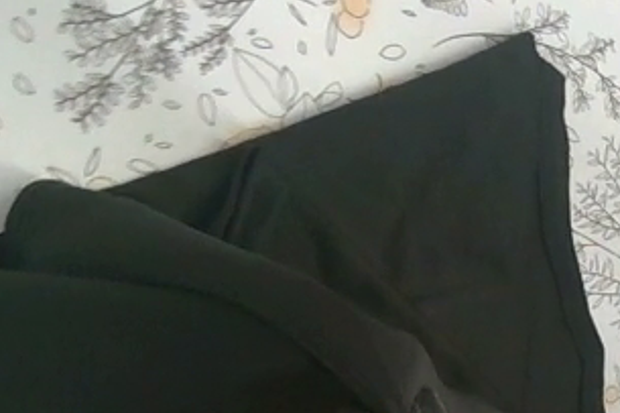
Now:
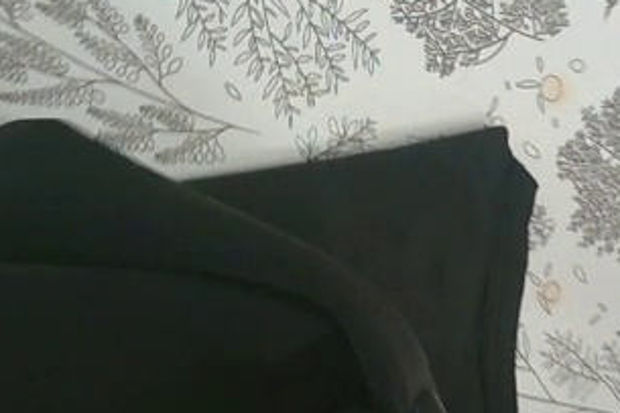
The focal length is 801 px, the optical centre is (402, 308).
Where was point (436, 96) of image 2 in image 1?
[611, 8]
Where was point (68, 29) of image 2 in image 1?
out of view
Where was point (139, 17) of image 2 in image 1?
out of view
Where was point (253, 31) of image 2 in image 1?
out of view
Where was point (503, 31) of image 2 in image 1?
out of view
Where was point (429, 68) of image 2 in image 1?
out of view
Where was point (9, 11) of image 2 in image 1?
out of view
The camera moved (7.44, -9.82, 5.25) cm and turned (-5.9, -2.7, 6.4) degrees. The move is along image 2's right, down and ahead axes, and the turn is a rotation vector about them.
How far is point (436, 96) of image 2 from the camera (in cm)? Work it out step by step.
Match in image 1: (611, 8)
Lens distortion: small
Corrected for the turn = (611, 8) rotated by (5.9, 2.7, -6.4) degrees = (621, -120)
Disparity in y = -120 - 96 = -216 px
Pixels from centre = -120 - 308 = -428 px
Depth = (focal length * move down - pixels from centre * move ahead) / disparity = (801 * (-9.82) - (-428) * 5.25) / (-216) = (-7865.82 - (-2247)) / (-216) = -5618.82 / (-216) = 26.0 cm
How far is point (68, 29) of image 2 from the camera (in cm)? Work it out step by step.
Match in image 1: out of view, so can't triangulate
Depth ≈ 20.4 cm
